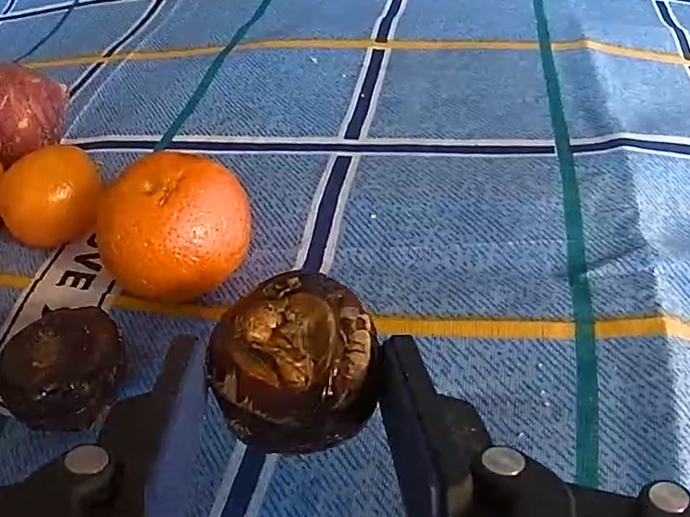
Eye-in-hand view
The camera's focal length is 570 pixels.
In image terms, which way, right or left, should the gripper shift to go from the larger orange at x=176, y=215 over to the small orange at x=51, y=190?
left
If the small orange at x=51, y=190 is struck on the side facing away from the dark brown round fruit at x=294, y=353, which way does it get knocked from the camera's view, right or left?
right
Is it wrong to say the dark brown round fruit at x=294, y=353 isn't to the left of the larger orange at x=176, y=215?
no
